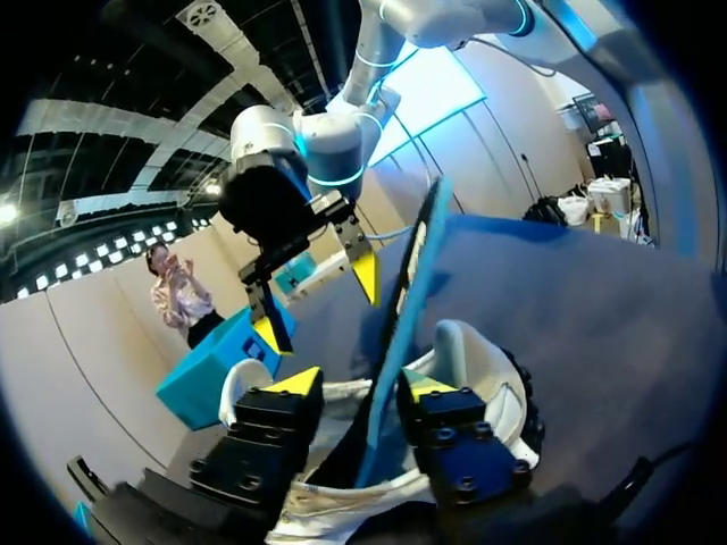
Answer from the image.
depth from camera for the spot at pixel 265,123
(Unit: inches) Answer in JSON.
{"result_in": 10.3}
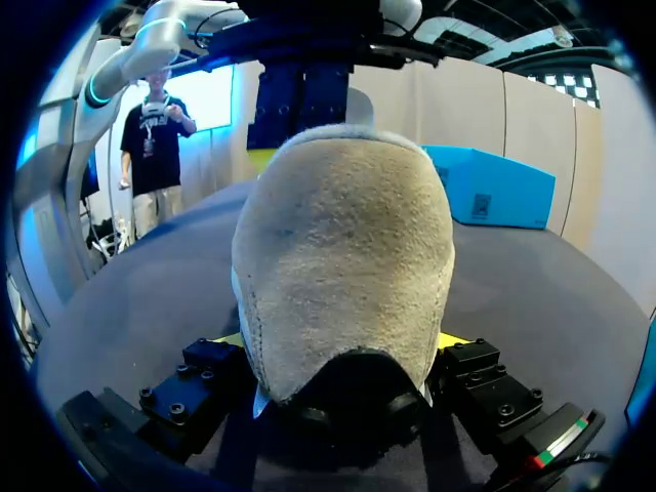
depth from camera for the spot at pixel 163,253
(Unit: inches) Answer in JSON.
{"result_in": 9.5}
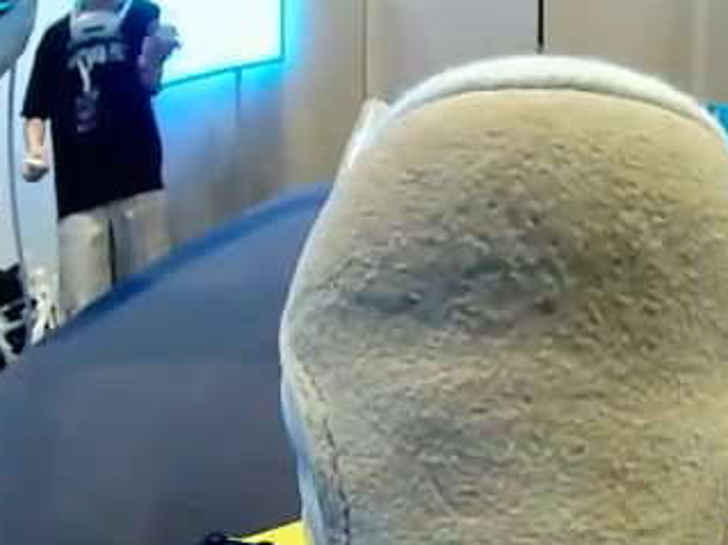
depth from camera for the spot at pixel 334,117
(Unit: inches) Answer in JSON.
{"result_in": 78.9}
